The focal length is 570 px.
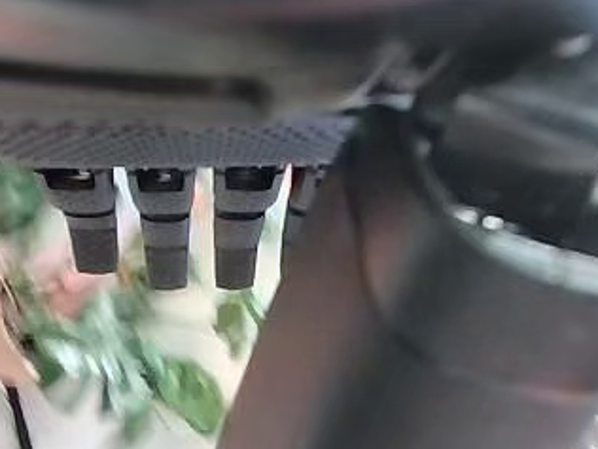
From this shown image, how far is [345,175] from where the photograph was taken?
0.07m

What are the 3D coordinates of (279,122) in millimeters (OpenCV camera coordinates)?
(-3, -13, 75)

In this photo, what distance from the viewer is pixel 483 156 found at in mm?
62

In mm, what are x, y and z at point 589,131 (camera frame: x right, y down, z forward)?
(27, -8, 60)

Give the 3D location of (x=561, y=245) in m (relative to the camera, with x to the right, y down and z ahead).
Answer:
(0.027, 0.003, 0.065)

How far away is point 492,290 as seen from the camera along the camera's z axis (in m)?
0.05

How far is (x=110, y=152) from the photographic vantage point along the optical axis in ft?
0.28

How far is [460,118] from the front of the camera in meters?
0.06

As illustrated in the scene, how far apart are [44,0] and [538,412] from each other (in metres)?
0.06

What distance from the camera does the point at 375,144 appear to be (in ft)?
0.21

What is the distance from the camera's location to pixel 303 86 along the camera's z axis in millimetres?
64

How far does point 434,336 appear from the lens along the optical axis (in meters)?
0.05

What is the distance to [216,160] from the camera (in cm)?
9.0

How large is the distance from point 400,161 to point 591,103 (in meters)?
0.02

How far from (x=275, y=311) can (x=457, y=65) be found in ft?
0.12

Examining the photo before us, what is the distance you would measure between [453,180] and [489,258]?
1.3cm

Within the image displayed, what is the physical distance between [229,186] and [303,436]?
8.9 centimetres
